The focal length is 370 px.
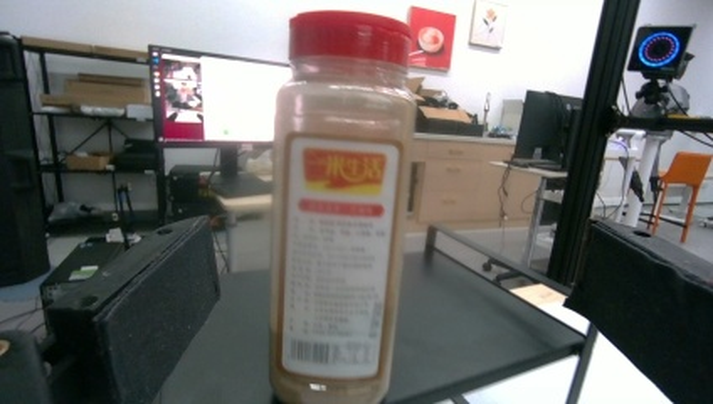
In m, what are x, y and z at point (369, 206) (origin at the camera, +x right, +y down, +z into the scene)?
(0.006, 0.002, 0.176)

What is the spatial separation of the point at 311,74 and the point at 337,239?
0.262 ft

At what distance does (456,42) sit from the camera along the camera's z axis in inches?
133.07

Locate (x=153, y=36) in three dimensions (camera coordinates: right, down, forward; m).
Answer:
(-1.417, -1.159, 2.525)

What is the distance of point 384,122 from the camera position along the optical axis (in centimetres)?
17.2

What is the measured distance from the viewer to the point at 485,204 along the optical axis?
325.6 centimetres

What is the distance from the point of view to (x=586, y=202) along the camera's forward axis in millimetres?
1392

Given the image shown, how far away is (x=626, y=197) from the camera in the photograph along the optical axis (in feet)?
8.712

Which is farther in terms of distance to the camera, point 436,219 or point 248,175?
point 436,219

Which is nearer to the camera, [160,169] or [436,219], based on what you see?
[160,169]

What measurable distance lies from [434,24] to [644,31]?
243.4 centimetres

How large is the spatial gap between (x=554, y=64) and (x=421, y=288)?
4163mm

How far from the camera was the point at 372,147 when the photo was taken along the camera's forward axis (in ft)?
0.562

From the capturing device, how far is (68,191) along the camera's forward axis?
2.585 metres

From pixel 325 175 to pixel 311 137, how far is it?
0.019 m

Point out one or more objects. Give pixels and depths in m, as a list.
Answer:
- jar [340,209]: 0.175 m

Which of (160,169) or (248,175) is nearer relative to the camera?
(248,175)

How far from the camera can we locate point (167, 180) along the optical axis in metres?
2.644
